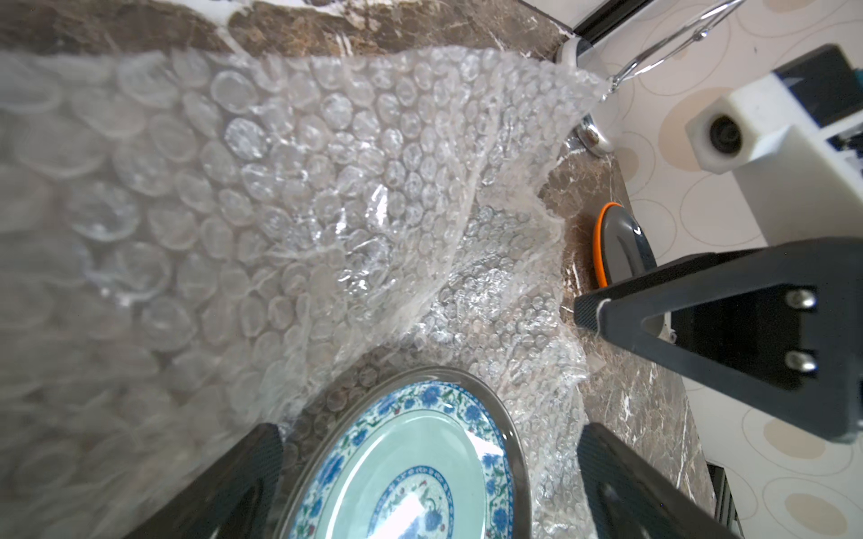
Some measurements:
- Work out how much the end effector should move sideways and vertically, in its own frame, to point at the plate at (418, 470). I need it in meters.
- left by 0.005 m, down by 0.076 m
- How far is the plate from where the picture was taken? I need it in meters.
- 0.162 m
